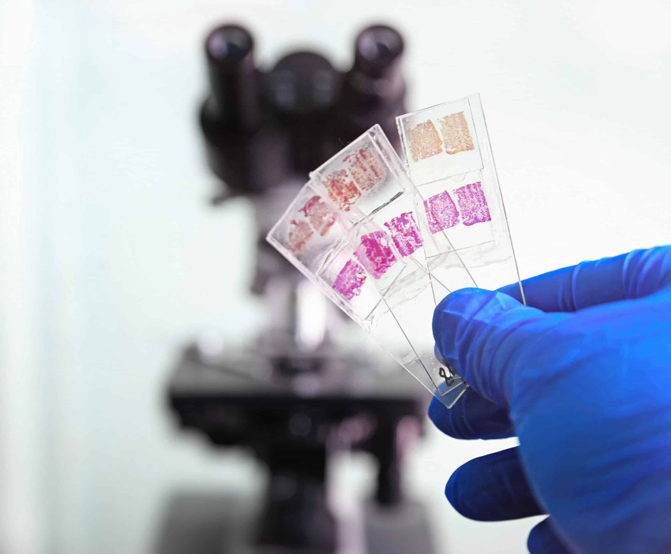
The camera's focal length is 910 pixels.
**Question:** Let's figure out how wide the orange stained tissue section at (366,168) is. Answer in centimeters. Just the number.
**Answer:** 0.9

**Question:** Quick one: depth of the stained tissue sample at (375,253), in centimeters? Just the number.
**Answer:** 27.4

